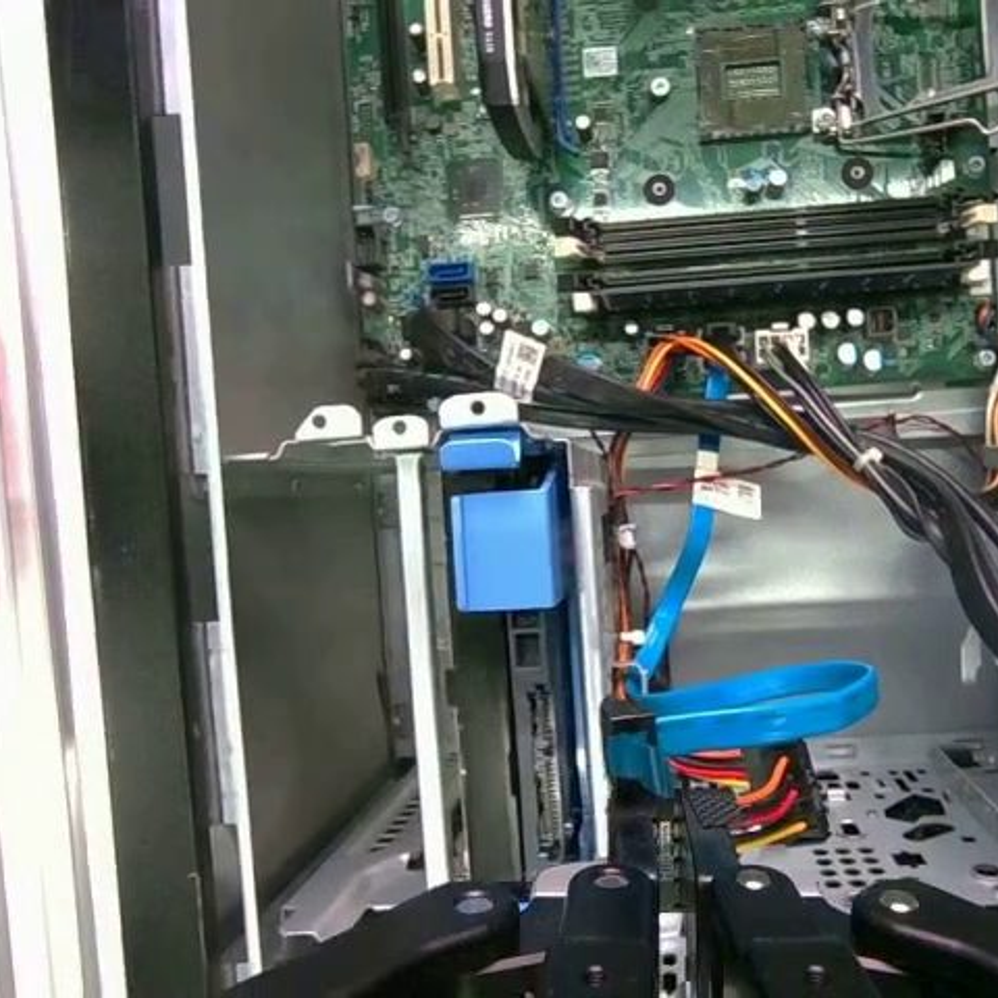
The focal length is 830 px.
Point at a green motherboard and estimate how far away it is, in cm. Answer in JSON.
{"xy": [691, 113], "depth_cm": 31.5}
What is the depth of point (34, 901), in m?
0.364
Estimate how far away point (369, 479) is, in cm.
33.2
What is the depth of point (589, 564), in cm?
19.3
